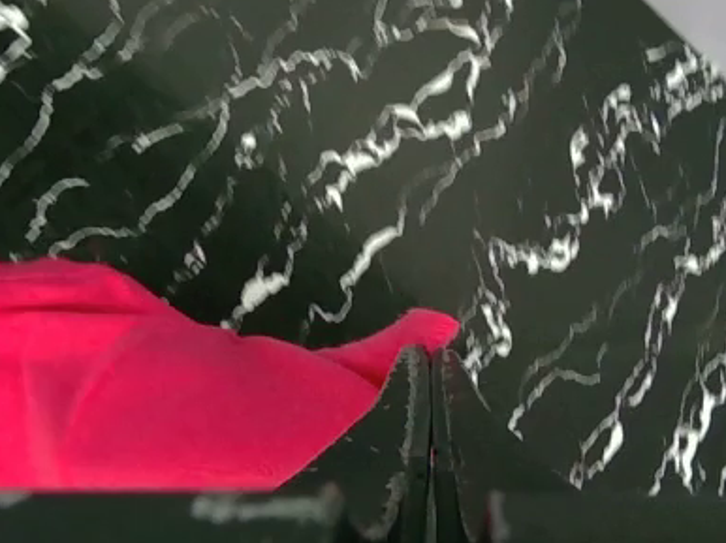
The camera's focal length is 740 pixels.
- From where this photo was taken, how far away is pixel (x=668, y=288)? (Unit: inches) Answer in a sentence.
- In this image, the depth of pixel (x=668, y=288) is roughly 19.3 inches.
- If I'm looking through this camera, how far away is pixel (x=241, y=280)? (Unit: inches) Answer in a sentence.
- Pixel (x=241, y=280) appears at a camera distance of 16.2 inches.
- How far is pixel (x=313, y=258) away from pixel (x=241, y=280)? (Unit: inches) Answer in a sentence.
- Going straight from pixel (x=313, y=258) to pixel (x=241, y=280) covers 1.7 inches.
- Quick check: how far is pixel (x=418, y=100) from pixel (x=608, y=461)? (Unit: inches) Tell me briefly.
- Straight-line distance, pixel (x=418, y=100) to pixel (x=608, y=461): 10.2 inches.
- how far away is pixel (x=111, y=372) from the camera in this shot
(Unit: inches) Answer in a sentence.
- The z-distance from the camera to pixel (x=111, y=372) is 12.3 inches.
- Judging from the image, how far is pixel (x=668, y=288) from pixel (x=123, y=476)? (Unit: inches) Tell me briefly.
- Straight-line distance, pixel (x=668, y=288) to pixel (x=123, y=476): 14.5 inches.
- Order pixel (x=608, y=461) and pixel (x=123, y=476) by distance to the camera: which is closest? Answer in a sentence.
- In the depth comparison of pixel (x=608, y=461) and pixel (x=123, y=476), the closer one is pixel (x=123, y=476).
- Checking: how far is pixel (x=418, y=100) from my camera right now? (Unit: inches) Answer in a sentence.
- The estimated depth of pixel (x=418, y=100) from the camera is 18.0 inches.
